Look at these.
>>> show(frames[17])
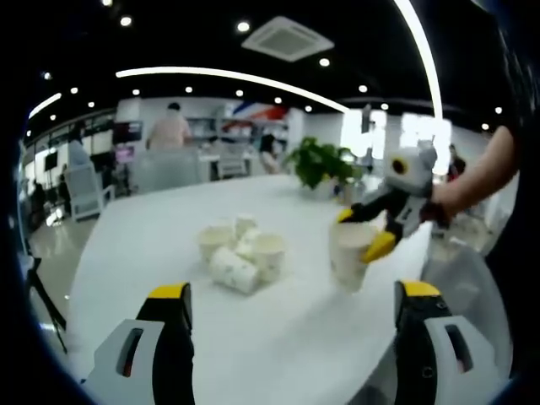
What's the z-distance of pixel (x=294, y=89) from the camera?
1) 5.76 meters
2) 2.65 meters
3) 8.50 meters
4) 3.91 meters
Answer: 4
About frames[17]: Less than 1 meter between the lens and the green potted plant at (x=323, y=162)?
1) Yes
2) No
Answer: 1
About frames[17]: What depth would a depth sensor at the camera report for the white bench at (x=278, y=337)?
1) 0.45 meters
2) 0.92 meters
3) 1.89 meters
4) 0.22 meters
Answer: 4
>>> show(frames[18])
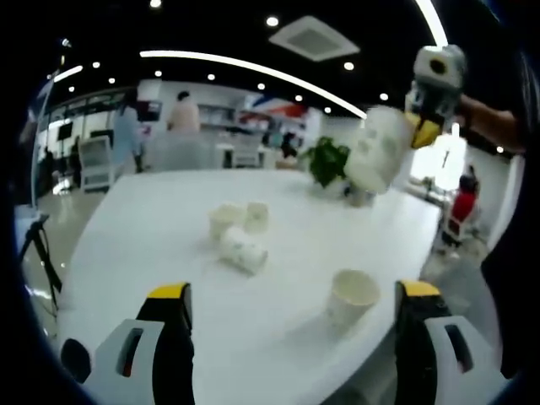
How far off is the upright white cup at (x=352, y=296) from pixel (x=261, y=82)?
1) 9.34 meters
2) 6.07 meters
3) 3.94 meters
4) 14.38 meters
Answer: 2
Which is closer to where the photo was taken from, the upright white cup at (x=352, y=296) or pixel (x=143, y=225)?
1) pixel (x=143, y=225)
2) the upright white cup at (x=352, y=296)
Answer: 2
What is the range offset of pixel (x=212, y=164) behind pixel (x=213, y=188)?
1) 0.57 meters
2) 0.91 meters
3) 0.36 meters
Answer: 3
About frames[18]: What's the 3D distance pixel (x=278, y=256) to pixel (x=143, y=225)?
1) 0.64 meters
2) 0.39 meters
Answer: 2
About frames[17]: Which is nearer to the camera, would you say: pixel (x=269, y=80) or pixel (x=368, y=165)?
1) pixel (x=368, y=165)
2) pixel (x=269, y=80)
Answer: 1
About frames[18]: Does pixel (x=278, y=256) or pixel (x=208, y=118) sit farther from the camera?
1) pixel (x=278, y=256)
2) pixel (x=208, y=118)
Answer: 2
